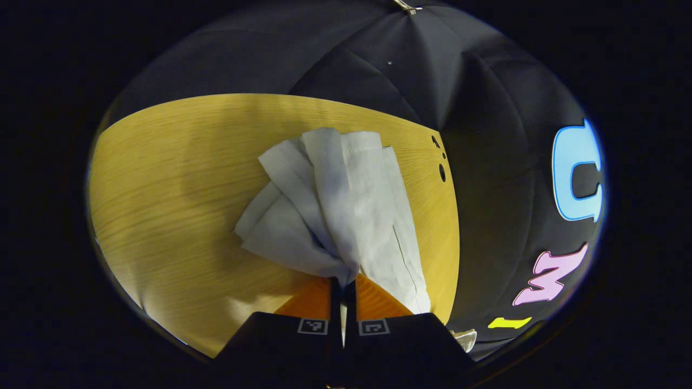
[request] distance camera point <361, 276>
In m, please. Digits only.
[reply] 0.121
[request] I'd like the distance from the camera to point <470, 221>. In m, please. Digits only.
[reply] 0.468
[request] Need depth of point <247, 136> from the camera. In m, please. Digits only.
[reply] 0.106
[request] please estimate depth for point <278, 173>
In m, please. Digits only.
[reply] 0.115
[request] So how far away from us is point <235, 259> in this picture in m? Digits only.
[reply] 0.092
